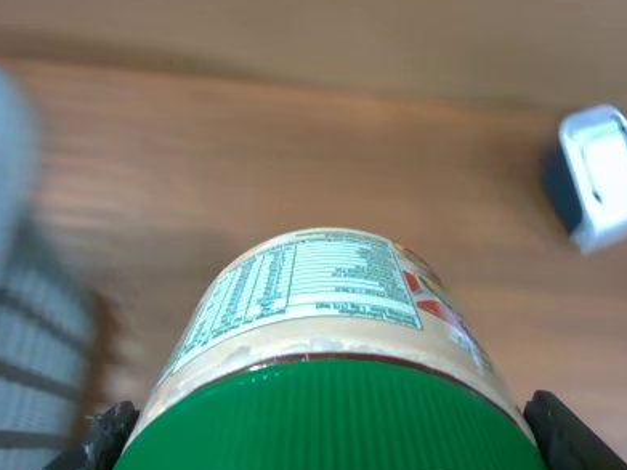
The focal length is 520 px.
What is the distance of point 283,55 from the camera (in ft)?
1.910

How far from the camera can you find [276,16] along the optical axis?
0.530 meters

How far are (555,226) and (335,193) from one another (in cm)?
25.4

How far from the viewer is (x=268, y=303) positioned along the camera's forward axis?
0.087 meters

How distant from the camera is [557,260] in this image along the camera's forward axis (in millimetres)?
560

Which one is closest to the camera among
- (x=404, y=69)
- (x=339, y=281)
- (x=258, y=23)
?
(x=339, y=281)

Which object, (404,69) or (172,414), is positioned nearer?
(172,414)

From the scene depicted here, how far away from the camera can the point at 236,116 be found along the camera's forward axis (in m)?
0.606

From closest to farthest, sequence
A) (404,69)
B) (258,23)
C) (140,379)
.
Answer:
(140,379)
(258,23)
(404,69)

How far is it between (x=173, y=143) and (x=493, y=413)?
0.560m

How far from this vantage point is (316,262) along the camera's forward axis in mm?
98

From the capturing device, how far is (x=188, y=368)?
82 millimetres

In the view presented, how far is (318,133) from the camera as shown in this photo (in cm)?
60.4

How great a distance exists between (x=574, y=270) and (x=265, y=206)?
34.8 cm

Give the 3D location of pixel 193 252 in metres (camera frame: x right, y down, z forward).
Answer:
(-0.120, 0.018, 0.537)

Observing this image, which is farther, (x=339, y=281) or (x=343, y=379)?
(x=339, y=281)

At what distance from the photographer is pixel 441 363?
0.074 metres

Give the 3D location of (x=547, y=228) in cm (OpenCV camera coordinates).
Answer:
(26.8, -0.7, 57.6)

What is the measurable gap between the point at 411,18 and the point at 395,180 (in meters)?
0.170

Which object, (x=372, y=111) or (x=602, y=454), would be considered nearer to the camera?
(x=602, y=454)

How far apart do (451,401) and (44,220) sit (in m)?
0.555

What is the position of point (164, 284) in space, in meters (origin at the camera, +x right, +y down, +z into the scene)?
(-0.145, 0.049, 0.522)

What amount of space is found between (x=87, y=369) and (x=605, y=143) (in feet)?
1.825
